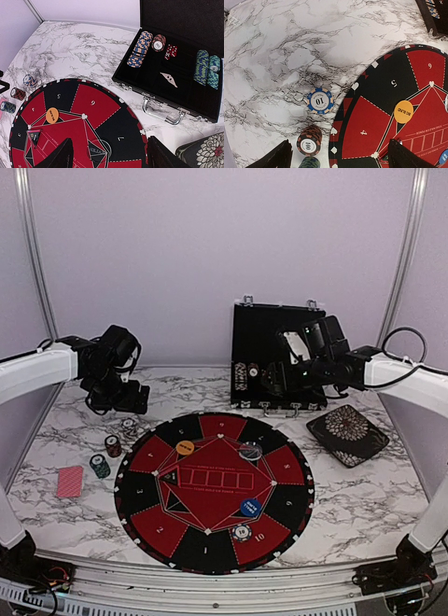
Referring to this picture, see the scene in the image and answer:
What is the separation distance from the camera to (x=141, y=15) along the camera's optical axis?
1.044 ft

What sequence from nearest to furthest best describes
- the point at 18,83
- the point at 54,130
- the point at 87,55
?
the point at 54,130 → the point at 87,55 → the point at 18,83

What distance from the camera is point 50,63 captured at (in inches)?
16.67

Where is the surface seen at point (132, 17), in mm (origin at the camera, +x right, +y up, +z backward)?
(82, 230, -377)

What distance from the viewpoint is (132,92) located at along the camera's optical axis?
0.313 m

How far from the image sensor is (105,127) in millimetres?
286

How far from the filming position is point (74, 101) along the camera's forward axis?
332mm

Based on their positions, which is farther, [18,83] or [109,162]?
[18,83]

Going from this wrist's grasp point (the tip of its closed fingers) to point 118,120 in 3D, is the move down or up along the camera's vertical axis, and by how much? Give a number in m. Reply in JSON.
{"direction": "down", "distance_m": 0.041}

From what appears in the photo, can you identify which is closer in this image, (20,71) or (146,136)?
(146,136)

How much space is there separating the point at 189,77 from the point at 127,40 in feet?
0.761

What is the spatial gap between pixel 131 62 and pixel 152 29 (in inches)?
5.46

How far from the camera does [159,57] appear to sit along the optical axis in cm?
32.8

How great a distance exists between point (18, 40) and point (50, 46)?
30.4cm

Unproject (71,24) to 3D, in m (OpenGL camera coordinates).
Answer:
(-0.181, 0.279, -0.509)

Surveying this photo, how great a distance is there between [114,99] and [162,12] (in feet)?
0.904

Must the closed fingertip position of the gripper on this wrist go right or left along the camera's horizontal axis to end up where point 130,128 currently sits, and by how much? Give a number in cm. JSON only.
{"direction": "right", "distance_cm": 4.9}

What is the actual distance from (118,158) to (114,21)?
45.9 cm

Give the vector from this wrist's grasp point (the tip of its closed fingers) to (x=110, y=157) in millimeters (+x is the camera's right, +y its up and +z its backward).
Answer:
(1, -125, -157)

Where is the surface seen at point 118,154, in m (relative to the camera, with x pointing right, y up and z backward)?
(0.022, -0.167, -0.251)

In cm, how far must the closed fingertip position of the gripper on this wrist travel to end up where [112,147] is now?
19.5

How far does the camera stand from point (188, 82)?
0.282 meters

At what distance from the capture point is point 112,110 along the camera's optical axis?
0.987ft

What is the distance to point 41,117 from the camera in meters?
0.332

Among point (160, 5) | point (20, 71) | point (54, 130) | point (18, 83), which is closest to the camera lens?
point (160, 5)

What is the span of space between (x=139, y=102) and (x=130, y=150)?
0.401 feet

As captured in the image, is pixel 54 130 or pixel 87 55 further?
pixel 87 55
